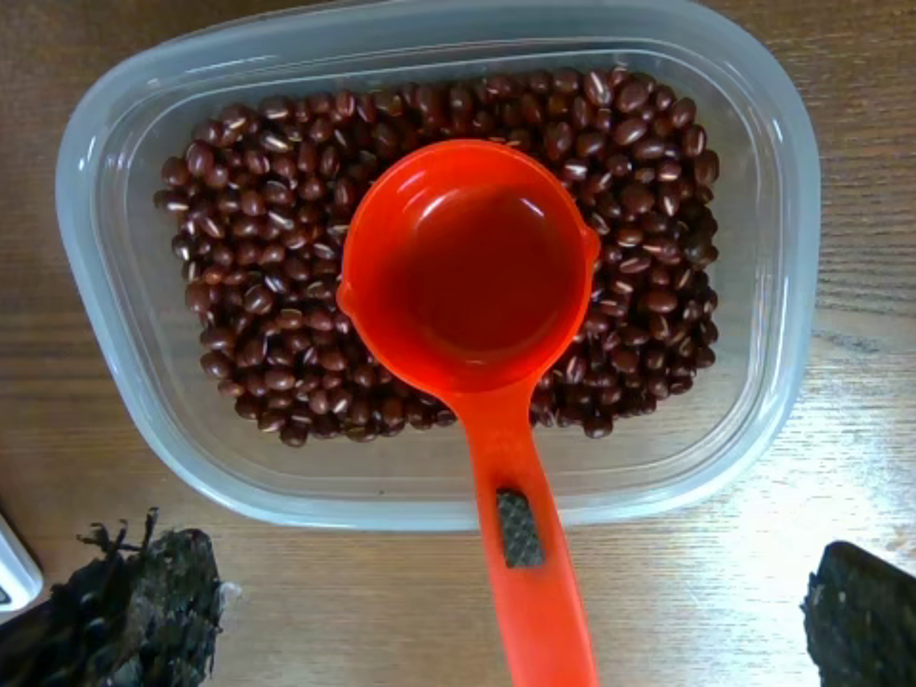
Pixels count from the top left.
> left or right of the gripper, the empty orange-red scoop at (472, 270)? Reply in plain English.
With respect to the fingers, the empty orange-red scoop at (472, 270) is located on the left.
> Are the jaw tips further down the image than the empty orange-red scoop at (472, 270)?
Yes.
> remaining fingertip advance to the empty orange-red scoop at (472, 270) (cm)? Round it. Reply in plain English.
The approach depth from the fingertips to the empty orange-red scoop at (472, 270) is about 7 cm.
